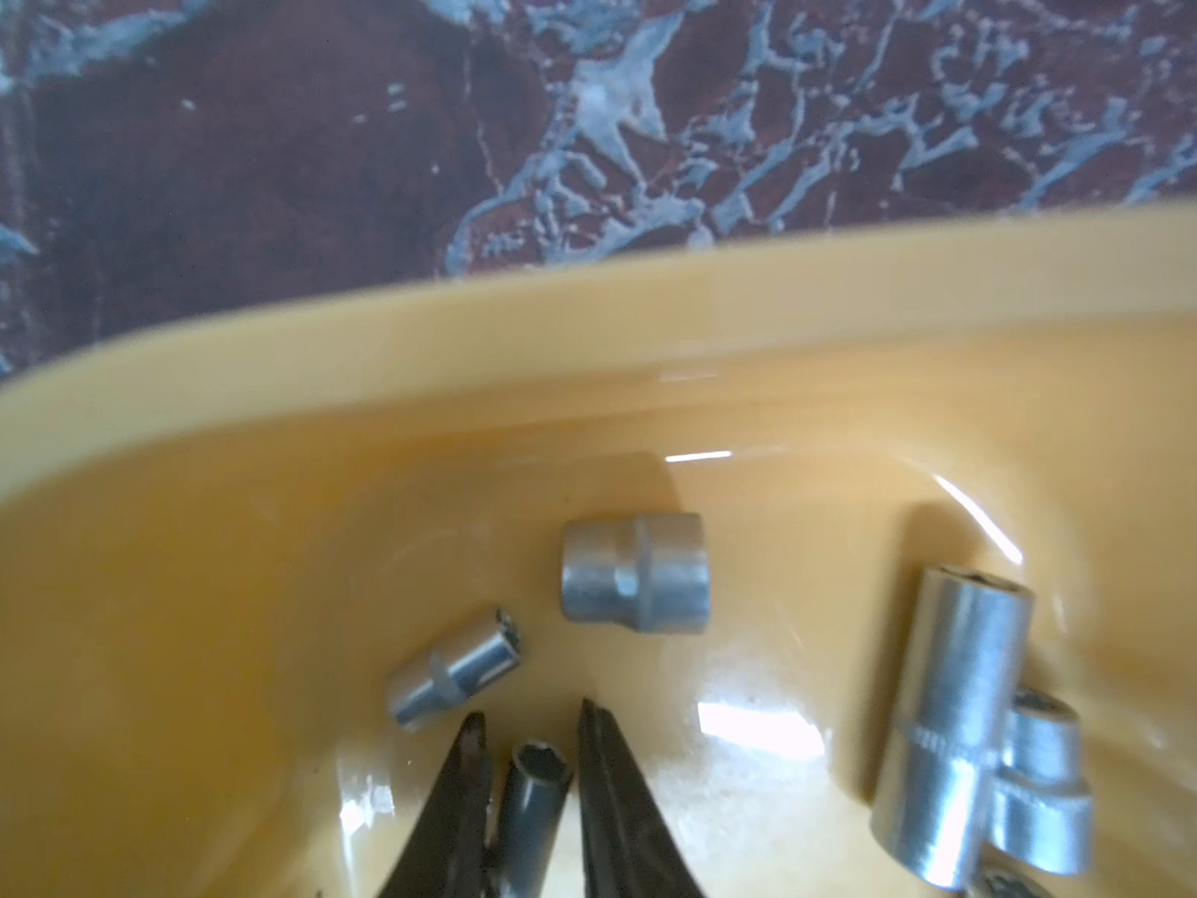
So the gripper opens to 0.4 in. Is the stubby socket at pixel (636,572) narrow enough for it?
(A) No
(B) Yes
A
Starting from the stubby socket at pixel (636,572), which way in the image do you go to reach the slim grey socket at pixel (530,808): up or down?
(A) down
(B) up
A
